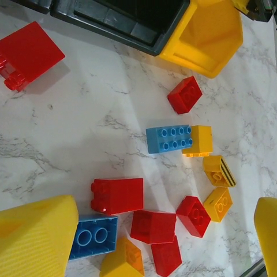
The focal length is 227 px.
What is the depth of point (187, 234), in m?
0.318
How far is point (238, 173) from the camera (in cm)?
43.8
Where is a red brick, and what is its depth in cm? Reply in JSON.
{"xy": [23, 55], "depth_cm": 16.2}
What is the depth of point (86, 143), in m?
0.224
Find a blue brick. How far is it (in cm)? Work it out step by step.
Pixel: (168, 138)
Edge pixels: (168, 126), (171, 151)
Size in the image = √((171 - 168)² + (151 - 126)²) = 25 px
True size ≈ 3.1 cm
Depth = focal length · true size / size in the image = 227 · 3.1 / 25 = 28.1 cm
